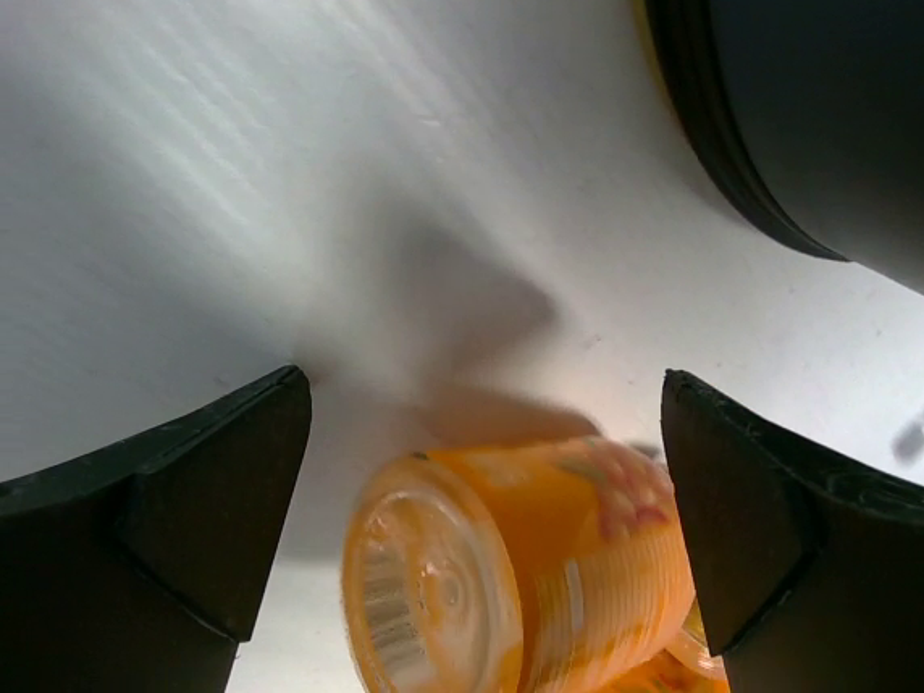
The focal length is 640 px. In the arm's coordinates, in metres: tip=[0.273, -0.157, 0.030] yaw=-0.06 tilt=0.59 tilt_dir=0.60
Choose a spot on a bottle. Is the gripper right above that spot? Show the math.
Bottle: at (522, 567)
Going straight down, the gripper lands at: (454, 348)
Gap right in the image ≈ -0.014 m (measured parallel to the ground, though from here the point appears right of the landing spot)
Gap up in the image ≈ -0.005 m
Image right, in the arm's axes = (cos(yaw), sin(yaw)) = (cos(-0.06), sin(-0.06)) = (0.998, -0.060)
Image up, in the arm's axes = (-sin(yaw), cos(yaw)) = (0.060, 0.998)
Move = gap right × image right + gap up × image up = -0.014 × (0.998, -0.060) + (-0.005) × (0.060, 0.998) = (-0.014, -0.004) m
Target = tip + move = (0.273, -0.157) + (-0.014, -0.004) = (0.259, -0.161) m
Distance to move = √((-0.014)² + (-0.004)²) = 0.015 m
Lined up (within 0.02 m)? 0.015 < 0.02, so yes
